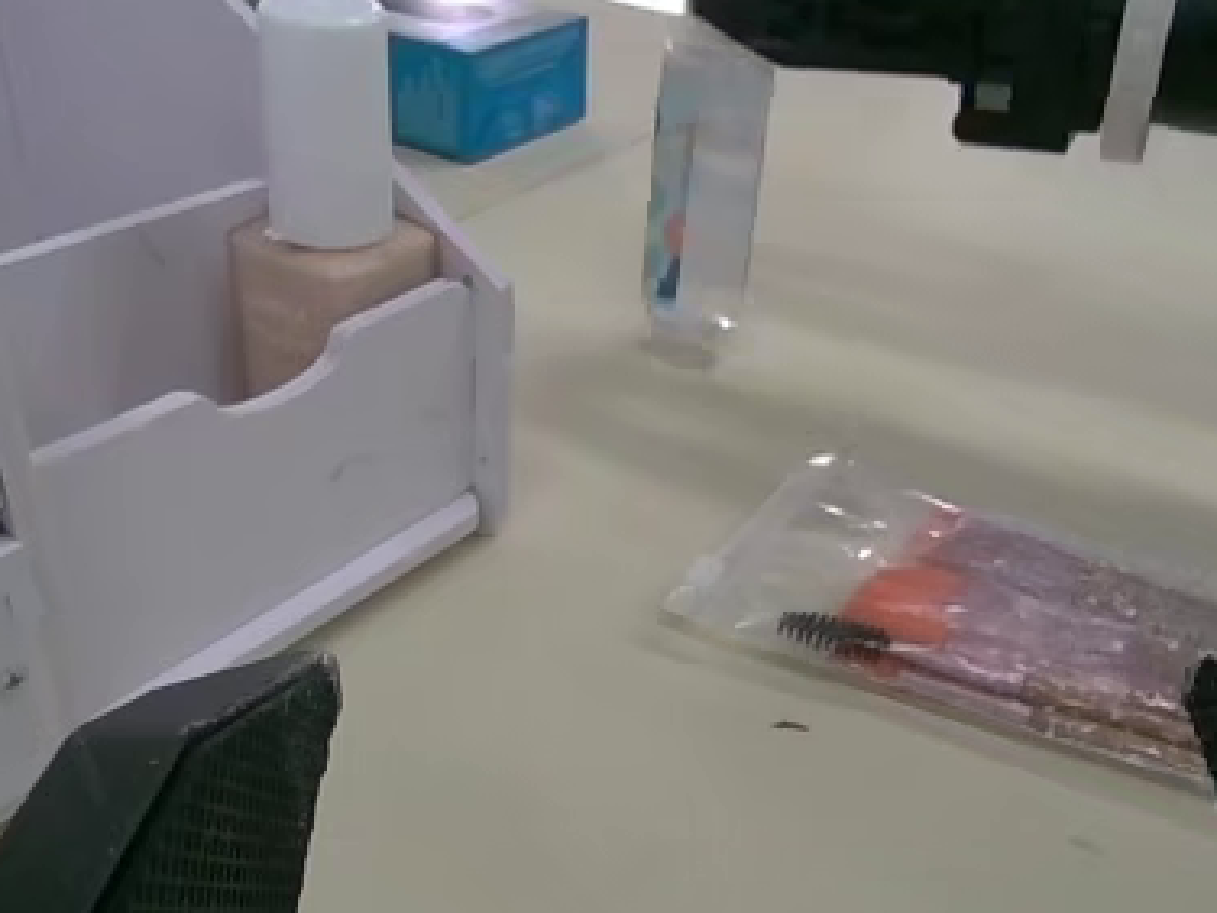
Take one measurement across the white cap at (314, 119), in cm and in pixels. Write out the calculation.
True span ≈ 2.4 cm
Endpoints: (263, 122), (389, 117)
Span in pixels = √((389 − 263)² + (122 − 117)²) = 126 px
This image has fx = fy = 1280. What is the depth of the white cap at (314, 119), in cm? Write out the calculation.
Distance = focal length × true span ÷ span in pixels = 1280 × 2.4 ÷ 126 = 24.4 cm
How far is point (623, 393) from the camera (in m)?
0.37
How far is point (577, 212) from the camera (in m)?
0.48
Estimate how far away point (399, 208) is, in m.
0.28
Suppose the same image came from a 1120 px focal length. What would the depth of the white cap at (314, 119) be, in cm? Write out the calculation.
Distance = focal length × true span ÷ span in pixels = 1120 × 2.4 ÷ 126 = 21.3 cm
